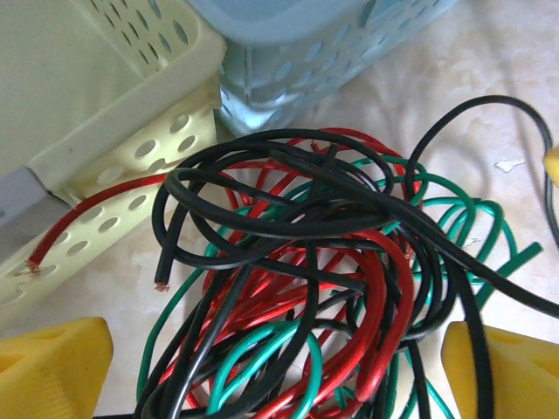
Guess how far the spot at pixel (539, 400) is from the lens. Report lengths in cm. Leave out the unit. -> 6.2
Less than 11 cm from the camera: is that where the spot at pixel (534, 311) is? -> No.
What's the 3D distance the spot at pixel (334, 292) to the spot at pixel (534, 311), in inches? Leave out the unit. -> 3.8
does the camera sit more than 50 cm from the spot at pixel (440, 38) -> No.
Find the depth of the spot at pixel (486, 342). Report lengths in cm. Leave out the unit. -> 7.7
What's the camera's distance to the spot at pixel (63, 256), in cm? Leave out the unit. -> 13.3
